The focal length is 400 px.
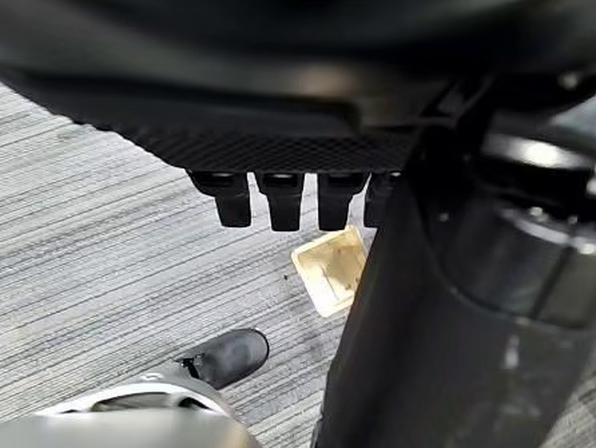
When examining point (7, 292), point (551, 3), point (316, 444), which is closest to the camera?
point (551, 3)

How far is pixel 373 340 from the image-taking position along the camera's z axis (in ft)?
0.194

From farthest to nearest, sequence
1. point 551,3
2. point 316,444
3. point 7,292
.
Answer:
point 7,292 → point 316,444 → point 551,3

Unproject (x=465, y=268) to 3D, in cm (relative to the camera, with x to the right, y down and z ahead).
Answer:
(2.0, 0.5, 4.9)

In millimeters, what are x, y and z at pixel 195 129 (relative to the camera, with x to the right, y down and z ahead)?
(-16, -14, 67)

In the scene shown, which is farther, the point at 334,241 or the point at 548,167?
the point at 334,241

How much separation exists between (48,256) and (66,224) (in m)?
0.049

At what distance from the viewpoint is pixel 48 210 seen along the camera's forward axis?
23.20 inches

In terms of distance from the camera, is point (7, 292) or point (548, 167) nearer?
point (548, 167)

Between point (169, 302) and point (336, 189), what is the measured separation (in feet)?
1.588

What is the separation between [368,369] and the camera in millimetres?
60

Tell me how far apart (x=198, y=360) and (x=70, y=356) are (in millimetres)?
168

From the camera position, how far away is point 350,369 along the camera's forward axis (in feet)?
0.210

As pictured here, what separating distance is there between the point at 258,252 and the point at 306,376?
0.191m

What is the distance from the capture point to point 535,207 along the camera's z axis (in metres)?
0.047

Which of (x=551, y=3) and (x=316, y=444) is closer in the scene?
(x=551, y=3)

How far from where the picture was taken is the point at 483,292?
4.7 cm

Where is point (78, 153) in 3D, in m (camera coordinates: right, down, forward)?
(-0.312, -0.097, 0.617)

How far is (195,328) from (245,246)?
134 mm

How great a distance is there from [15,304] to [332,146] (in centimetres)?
61.9

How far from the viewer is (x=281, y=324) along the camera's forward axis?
0.571m

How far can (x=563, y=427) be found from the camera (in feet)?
1.899

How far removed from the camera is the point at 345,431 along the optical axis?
0.210 feet
